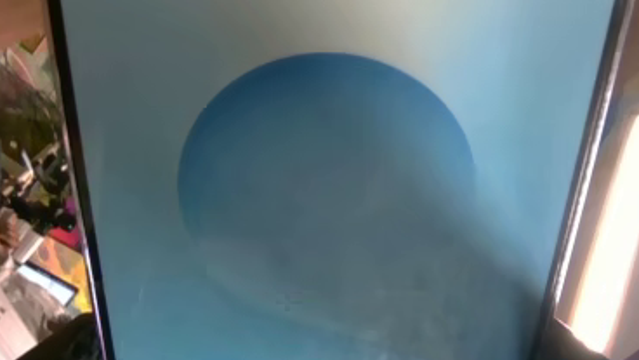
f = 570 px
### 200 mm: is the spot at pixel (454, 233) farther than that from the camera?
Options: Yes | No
No

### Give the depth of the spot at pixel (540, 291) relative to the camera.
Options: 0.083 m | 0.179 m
0.083 m

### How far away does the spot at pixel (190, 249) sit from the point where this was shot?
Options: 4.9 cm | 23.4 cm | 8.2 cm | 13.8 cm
8.2 cm

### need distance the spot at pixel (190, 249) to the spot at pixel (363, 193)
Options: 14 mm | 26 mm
26 mm

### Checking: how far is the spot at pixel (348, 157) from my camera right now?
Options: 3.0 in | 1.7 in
3.0 in

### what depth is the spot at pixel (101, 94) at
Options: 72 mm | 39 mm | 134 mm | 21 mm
72 mm

